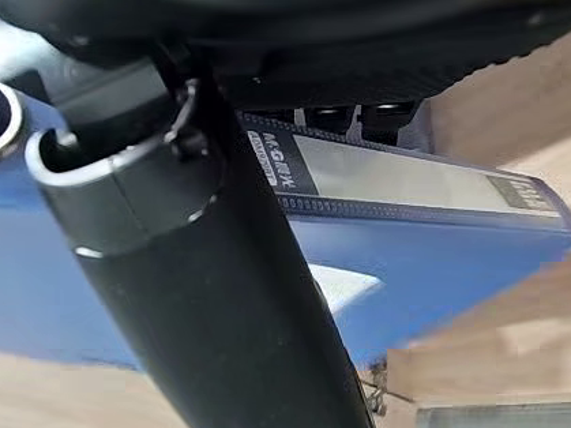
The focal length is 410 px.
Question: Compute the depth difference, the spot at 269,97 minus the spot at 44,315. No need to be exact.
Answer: Approximately -8 centimetres.

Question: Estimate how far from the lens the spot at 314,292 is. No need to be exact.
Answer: Approximately 7 centimetres.

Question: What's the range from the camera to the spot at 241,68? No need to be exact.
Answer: Approximately 6 centimetres.

